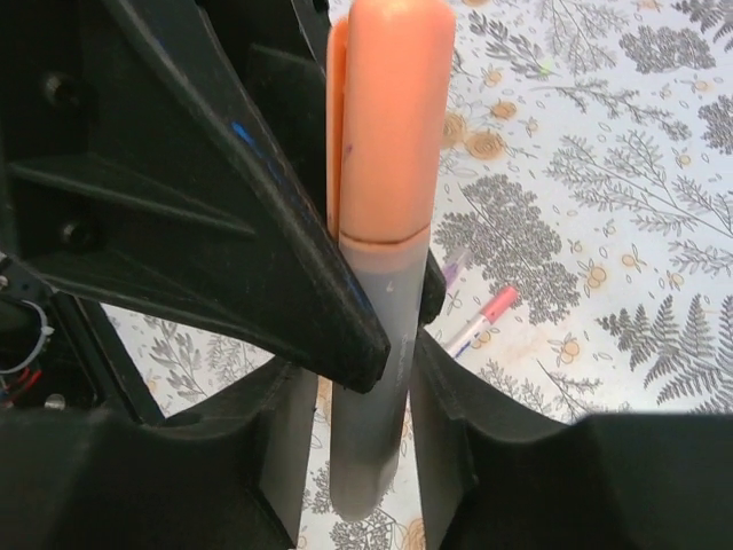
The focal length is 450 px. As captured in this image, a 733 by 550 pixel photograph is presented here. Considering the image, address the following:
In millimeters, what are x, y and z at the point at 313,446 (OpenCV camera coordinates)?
(-39, 122, 329)

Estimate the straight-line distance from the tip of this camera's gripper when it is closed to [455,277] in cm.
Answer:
21.1

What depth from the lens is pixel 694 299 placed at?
31.0 centimetres

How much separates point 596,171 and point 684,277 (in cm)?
10.3

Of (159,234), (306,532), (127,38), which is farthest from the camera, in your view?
(306,532)

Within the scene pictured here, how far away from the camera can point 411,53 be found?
6.7 centimetres

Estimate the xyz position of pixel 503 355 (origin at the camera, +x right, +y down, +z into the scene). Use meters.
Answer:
(0.098, 0.054, 0.323)

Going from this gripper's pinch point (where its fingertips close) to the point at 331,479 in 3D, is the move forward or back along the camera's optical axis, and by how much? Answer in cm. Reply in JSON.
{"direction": "back", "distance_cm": 3.6}

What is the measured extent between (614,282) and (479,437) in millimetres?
311

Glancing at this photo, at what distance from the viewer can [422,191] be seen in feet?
0.26

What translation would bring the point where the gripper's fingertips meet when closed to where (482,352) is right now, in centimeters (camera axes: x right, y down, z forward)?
(8.6, 3.3, 17.8)

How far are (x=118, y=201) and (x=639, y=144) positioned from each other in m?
0.39

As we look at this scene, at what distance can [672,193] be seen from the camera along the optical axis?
1.107ft

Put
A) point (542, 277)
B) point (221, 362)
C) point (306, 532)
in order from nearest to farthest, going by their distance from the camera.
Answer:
point (306, 532) < point (542, 277) < point (221, 362)

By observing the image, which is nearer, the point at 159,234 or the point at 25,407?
the point at 159,234

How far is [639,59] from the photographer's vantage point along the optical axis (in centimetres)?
38.1

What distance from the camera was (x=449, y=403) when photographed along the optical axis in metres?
0.08

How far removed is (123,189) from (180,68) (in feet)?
0.09

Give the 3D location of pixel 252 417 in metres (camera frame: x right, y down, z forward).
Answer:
(-0.019, 0.023, 0.075)

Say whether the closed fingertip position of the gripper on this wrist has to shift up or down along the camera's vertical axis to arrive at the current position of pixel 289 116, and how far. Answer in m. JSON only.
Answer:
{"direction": "up", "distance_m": 0.058}

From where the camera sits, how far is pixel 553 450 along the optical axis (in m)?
0.04

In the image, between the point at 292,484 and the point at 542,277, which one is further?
the point at 542,277

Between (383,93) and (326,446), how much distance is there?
30.1 centimetres

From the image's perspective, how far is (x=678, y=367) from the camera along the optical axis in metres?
0.30

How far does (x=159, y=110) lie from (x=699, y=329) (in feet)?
1.15

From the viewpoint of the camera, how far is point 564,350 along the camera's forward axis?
0.32 m
